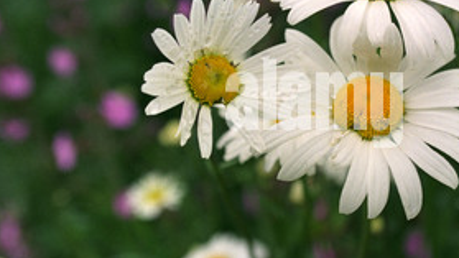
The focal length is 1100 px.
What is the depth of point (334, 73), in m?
0.246
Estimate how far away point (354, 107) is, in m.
0.239
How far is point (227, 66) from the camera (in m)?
0.240
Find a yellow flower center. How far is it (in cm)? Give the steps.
Location: (369, 107)
Edge pixels: (334, 104), (403, 109)
Span in the image = sqrt((403 - 334)**2 + (109 - 104)**2) = 69 px
Real span ~ 1.5 cm
Distance = focal length * real span / span in the image = 1100 * 1.5 / 69 = 23.9 cm
